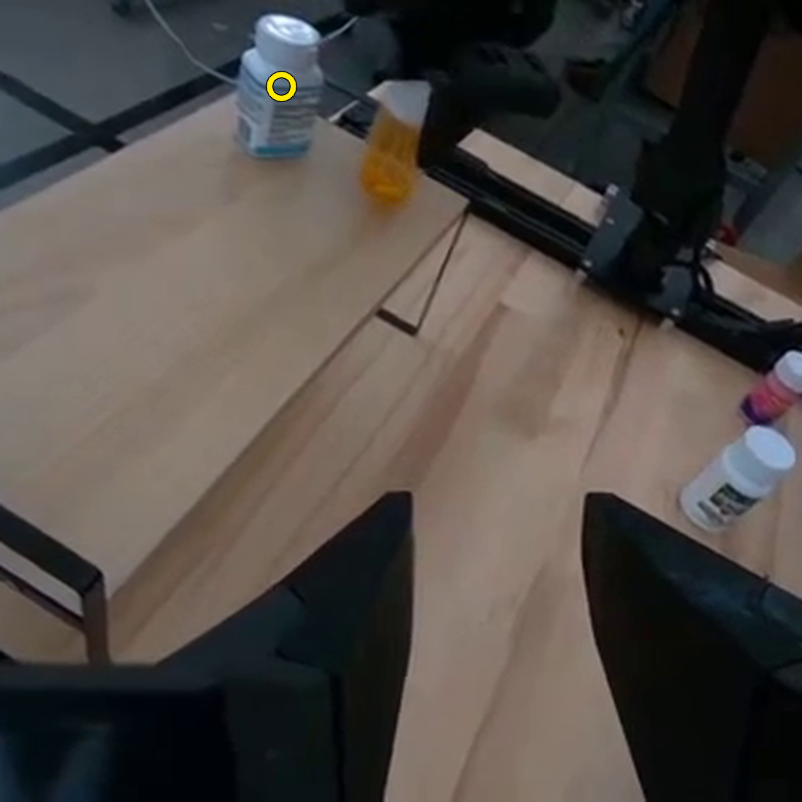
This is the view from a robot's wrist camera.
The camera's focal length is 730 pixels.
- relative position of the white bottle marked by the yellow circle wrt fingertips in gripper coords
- Left by 11.7 cm, up by 9.0 cm and forward by 41.8 cm.
